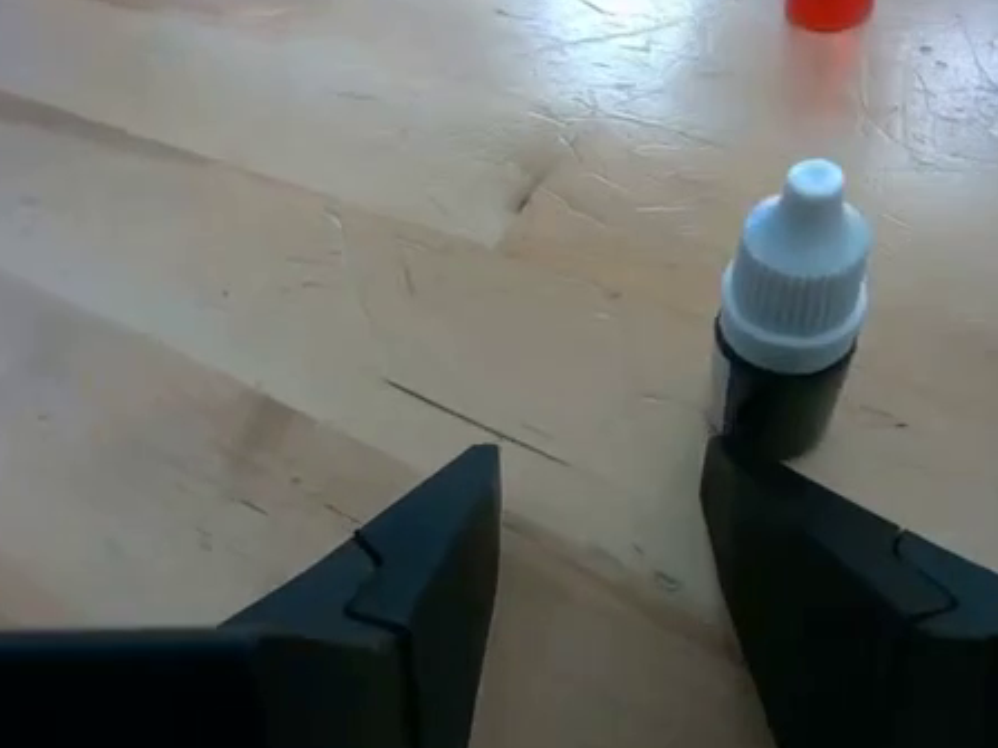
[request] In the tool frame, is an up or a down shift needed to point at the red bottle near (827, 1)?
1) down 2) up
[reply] 2)
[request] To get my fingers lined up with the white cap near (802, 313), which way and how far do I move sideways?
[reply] 1.6cm right
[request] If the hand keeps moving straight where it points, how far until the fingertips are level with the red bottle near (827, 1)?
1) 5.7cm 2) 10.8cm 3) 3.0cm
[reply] 1)
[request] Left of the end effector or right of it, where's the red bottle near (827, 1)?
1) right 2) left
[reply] 1)
